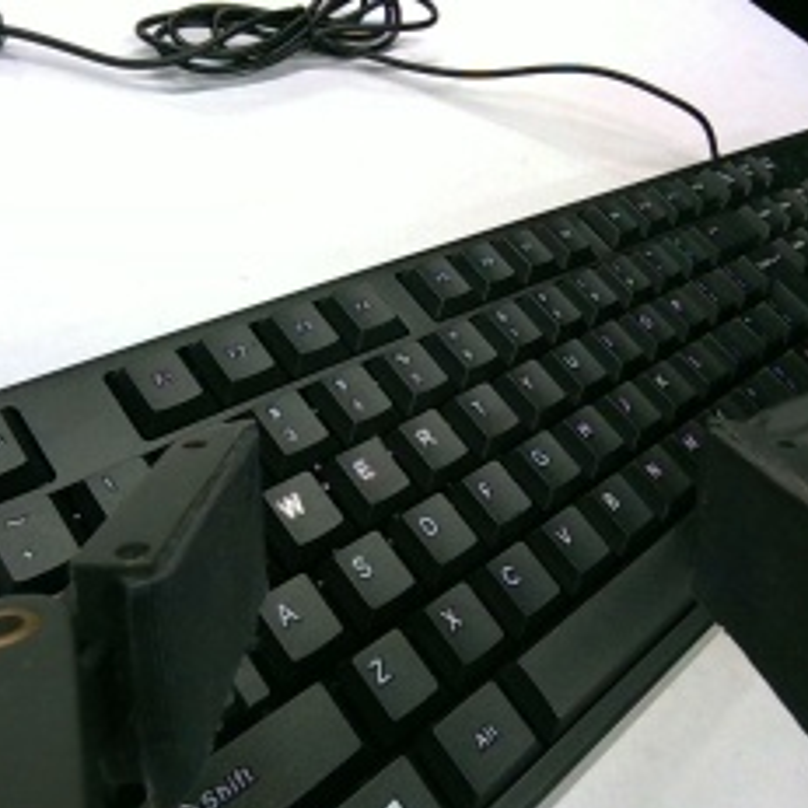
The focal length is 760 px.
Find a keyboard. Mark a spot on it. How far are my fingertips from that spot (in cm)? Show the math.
Where the fingertips would meet: at (484, 470), depth ≈ 11.4 cm
Keyboard: at (477, 390), depth ≈ 19.4 cm
Forward = object depth - fingertip depth = 19.4 - 11.4 = 8.0 cm
Right of the fingertips ≈ 0.5 cm
Down from the fingertips ≈ -1.5 cm
Total distance = √(forward² + right² + down²) = √(8.0² + 0.5² + (-1.5)²) = 8.2 cm
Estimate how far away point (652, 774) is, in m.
0.170
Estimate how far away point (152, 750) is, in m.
0.070
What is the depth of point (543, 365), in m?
0.209
